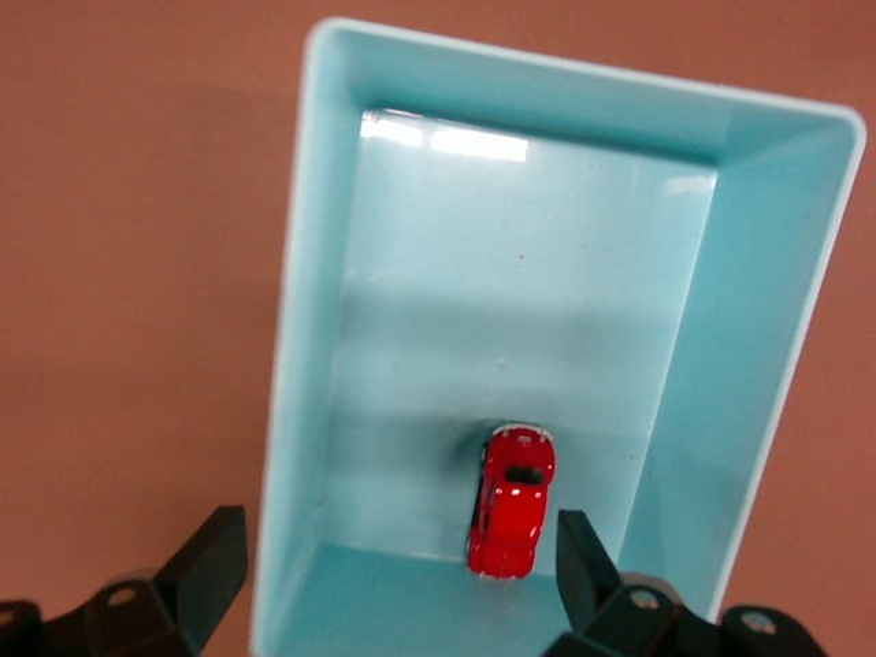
Tell me the distance between the camera and the blue box. Answer in centimetres.
Approximately 33.5 centimeters.
Tell me the distance between the camera and the red beetle toy. Answer in centimetres.
Approximately 33.1 centimeters.
Please check if the red beetle toy's width goes beyond 1.9 centimeters.
yes
I need the length of the red beetle toy. Answer in centimetres.
It's about 10.1 centimeters long.
